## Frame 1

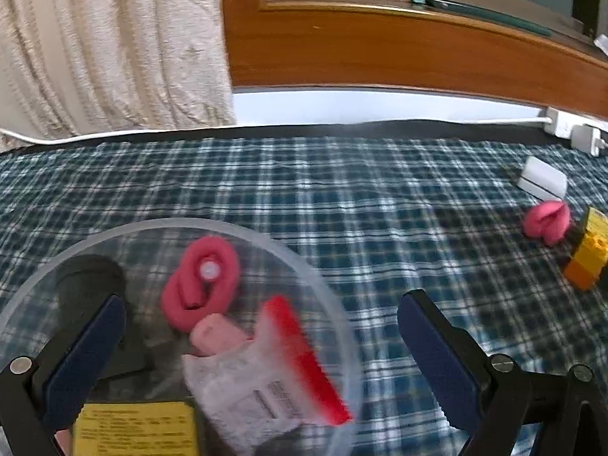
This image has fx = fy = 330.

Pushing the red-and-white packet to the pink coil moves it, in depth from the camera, farther
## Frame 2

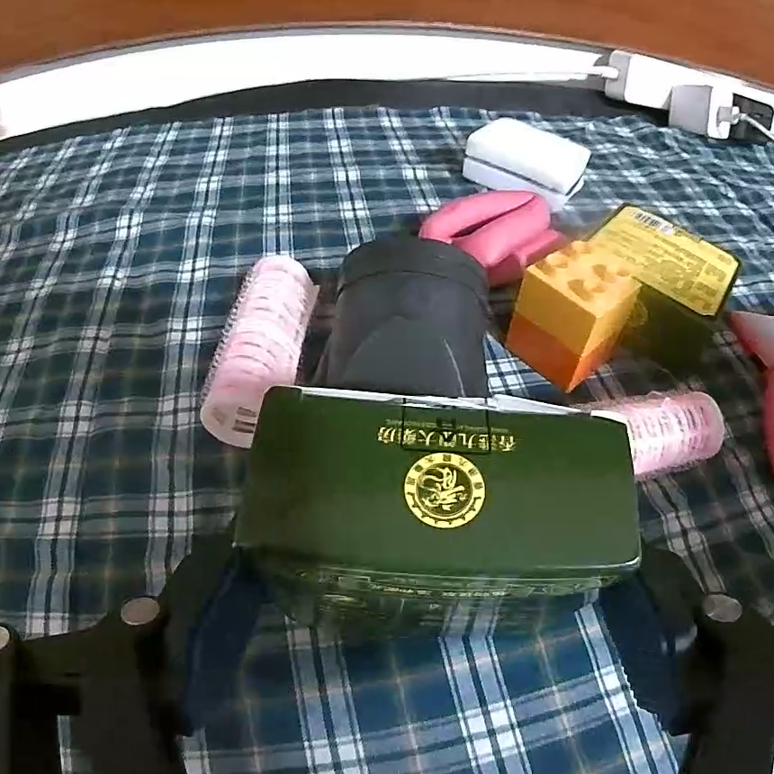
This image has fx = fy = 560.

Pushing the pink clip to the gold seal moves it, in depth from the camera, closer
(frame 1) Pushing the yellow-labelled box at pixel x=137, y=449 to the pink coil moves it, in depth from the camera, farther
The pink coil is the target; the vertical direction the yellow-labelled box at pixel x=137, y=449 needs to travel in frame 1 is up.
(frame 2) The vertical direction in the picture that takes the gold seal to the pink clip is up.
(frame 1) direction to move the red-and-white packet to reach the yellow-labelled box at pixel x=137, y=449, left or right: left
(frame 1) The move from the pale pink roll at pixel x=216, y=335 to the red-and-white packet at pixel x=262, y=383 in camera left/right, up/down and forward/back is 2.5 centimetres right, 0.0 centimetres down and 4.9 centimetres back.
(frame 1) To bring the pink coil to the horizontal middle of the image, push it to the right.
